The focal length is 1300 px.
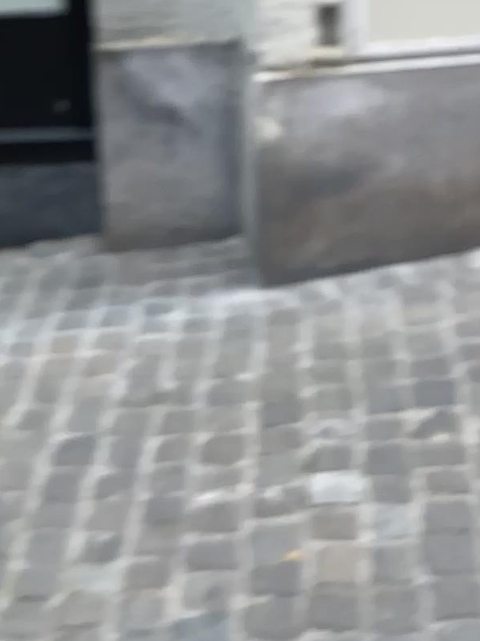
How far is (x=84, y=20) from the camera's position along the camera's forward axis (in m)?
3.32

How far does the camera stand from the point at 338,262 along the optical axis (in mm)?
3242

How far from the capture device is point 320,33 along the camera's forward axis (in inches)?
117

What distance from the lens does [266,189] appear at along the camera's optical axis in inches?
123

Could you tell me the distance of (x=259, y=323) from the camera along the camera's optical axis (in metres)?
3.06

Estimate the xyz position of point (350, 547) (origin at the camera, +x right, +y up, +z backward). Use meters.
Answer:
(0.18, -0.38, -2.31)

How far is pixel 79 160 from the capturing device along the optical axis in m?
3.52

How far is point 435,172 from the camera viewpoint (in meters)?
3.15

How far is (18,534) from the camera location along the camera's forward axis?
246 centimetres

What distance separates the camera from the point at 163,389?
285 cm
